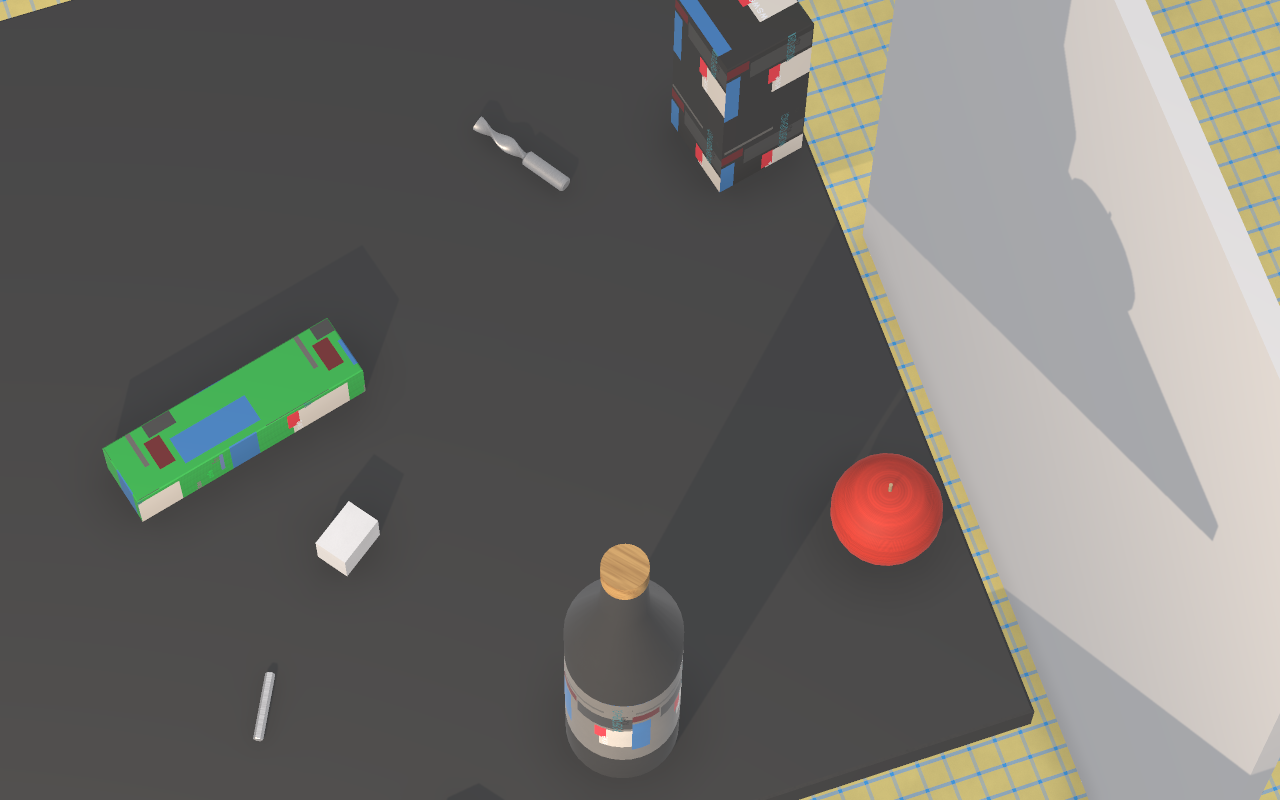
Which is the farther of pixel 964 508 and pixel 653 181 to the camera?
pixel 964 508

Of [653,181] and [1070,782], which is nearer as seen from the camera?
[653,181]

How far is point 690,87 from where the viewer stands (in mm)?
2880

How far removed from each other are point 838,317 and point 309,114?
0.405 m

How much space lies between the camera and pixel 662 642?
8.531ft

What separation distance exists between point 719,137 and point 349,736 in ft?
1.588

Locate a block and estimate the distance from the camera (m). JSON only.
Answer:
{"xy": [347, 538], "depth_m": 2.819}

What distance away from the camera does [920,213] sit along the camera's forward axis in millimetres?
3638

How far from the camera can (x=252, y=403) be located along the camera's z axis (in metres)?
2.844

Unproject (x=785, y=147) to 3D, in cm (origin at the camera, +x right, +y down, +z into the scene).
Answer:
(10.3, -17.8, 294.8)

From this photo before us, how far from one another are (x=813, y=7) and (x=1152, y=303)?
3.551ft

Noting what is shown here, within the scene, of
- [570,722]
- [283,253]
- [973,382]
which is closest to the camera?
[570,722]

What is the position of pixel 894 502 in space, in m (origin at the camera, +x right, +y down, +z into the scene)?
(0.170, 0.068, 2.787)

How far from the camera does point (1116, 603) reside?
337.0 cm

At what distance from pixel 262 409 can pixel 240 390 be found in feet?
0.068

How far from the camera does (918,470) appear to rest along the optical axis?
9.204 feet

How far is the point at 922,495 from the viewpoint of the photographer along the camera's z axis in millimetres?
2794

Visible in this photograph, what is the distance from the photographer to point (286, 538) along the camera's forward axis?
284.7 centimetres
